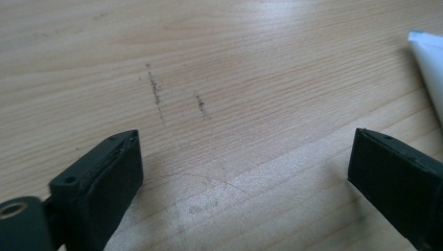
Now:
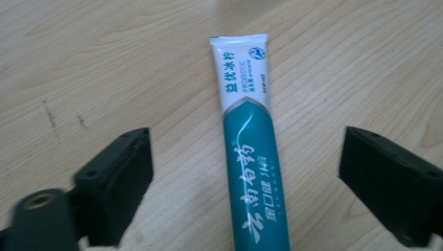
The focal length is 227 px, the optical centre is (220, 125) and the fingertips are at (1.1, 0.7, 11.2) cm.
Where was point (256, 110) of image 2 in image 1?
out of view
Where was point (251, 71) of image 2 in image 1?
out of view
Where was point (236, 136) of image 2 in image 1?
out of view
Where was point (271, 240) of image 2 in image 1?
out of view
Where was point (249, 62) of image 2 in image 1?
out of view
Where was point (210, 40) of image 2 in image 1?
[408, 35]
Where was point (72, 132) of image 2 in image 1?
[185, 117]
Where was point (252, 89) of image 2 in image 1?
out of view
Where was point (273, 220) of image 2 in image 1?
out of view
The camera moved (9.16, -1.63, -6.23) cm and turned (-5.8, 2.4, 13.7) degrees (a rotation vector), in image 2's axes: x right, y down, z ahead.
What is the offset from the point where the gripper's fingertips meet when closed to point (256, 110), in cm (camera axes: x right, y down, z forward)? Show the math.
In image 1: out of view, so can't triangulate
Estimated depth ~ 14.9 cm
Right of the camera = (x - centre x) * depth / focal length = (256 - 220) * 14.9 / 227 = 2.4 cm
Down from the camera = (y - centre y) * depth / focal length = (110 - 125) * 14.9 / 227 = -1.0 cm
From the fingertips = (right, down, depth) - fingertips = (2.4, -1.0, 14.9) - (1.1, 0.7, 11.2) = (1.3, -1.7, 3.7) cm
Would closing now pinch that exact spot? no
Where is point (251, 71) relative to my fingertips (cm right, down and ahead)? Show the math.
In image 1: out of view, so can't triangulate
Estimated depth ~ 16.4 cm
Right of the camera = (x - centre x) * depth / focal length = (251 - 220) * 16.4 / 227 = 2.2 cm
Down from the camera = (y - centre y) * depth / focal length = (71 - 125) * 16.4 / 227 = -3.9 cm
From the fingertips = (right, down, depth) - fingertips = (2.2, -3.9, 16.4) - (1.1, 0.7, 11.2) = (1.1, -4.6, 5.2) cm
Would closing now pinch that exact spot? no
